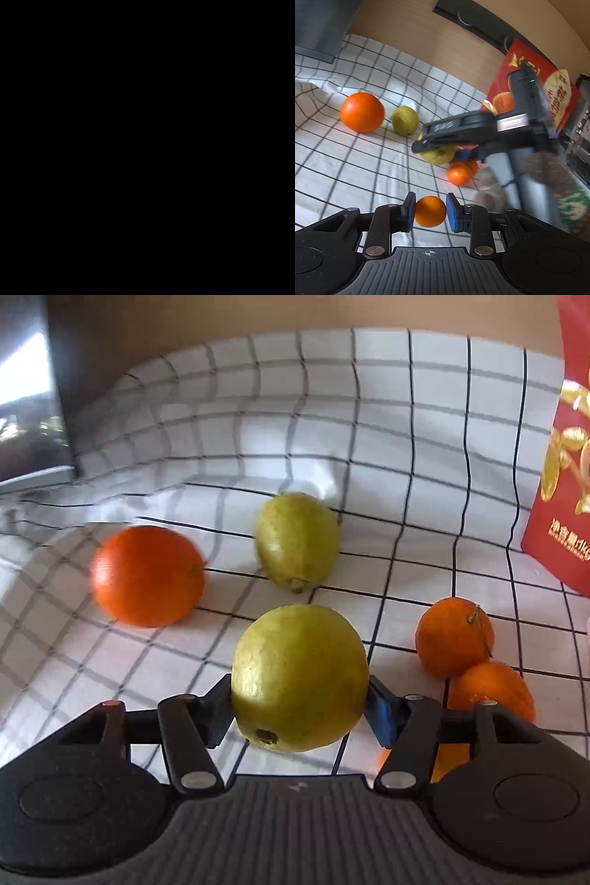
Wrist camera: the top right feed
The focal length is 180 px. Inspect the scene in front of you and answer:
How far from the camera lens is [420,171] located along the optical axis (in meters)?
0.300

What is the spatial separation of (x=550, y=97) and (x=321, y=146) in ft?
1.758

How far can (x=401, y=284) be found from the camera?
4.3cm

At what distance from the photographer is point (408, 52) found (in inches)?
17.01

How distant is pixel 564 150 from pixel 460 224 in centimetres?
59.9

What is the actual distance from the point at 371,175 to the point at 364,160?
31 millimetres

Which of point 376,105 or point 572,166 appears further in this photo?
point 572,166

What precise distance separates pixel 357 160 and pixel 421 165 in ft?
0.380

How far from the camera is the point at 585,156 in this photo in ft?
1.439

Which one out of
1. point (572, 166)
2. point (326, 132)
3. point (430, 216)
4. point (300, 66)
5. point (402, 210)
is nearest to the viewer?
point (402, 210)

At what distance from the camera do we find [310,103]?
0.264m

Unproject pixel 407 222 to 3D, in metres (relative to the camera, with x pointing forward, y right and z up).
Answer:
(0.095, -0.019, -0.041)

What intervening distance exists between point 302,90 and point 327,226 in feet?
1.009

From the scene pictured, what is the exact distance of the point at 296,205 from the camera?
0.413ft

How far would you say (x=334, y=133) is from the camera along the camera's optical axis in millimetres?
260

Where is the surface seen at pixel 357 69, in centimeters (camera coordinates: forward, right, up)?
(37.7, -19.8, 18.7)

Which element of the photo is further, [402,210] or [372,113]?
[372,113]

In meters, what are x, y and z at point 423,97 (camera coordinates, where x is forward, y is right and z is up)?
(0.448, -0.046, 0.124)

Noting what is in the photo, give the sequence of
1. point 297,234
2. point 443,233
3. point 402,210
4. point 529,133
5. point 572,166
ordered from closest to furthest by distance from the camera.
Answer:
point 297,234 < point 402,210 < point 529,133 < point 443,233 < point 572,166

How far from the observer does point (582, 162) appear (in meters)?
0.444

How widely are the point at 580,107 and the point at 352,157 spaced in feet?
2.114

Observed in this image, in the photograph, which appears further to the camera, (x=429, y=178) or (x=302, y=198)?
(x=429, y=178)

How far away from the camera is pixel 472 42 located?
44.7 centimetres
